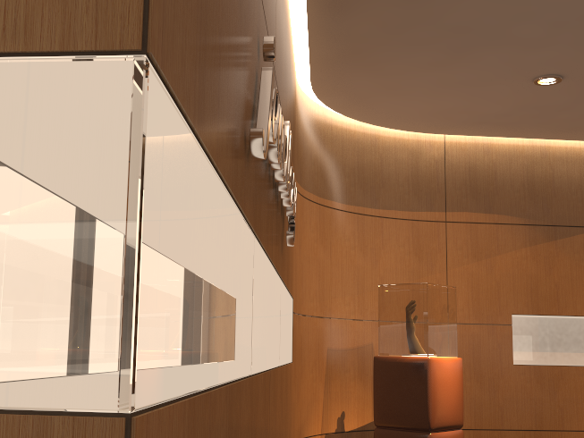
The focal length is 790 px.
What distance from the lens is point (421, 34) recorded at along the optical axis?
15.0ft

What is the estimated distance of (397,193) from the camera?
6.53m

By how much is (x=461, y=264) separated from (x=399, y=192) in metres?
0.78

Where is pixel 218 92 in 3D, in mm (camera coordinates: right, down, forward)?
(-138, -237, 1483)

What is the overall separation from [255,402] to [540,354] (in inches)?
188

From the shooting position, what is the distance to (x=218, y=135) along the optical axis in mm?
1485

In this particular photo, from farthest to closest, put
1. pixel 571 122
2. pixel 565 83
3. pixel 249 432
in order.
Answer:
pixel 571 122, pixel 565 83, pixel 249 432

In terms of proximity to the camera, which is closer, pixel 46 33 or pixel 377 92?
pixel 46 33

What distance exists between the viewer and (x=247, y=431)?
207 cm

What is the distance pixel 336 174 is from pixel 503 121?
1360mm

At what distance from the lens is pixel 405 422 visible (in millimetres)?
5363

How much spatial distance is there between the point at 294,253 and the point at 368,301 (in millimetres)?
1219

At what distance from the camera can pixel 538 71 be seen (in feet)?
16.9

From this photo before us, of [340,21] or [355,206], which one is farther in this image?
[355,206]

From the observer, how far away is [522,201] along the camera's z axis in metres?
6.74

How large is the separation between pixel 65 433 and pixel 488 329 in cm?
602

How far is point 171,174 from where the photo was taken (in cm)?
105

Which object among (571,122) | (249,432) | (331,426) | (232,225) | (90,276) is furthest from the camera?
(571,122)

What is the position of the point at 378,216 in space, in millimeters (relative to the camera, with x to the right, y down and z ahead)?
(693, -17, 6412)

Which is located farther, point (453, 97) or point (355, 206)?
point (355, 206)

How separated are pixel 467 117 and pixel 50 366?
562 cm

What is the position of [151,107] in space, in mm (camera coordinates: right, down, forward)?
(-166, -132, 931)

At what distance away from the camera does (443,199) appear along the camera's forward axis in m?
6.64
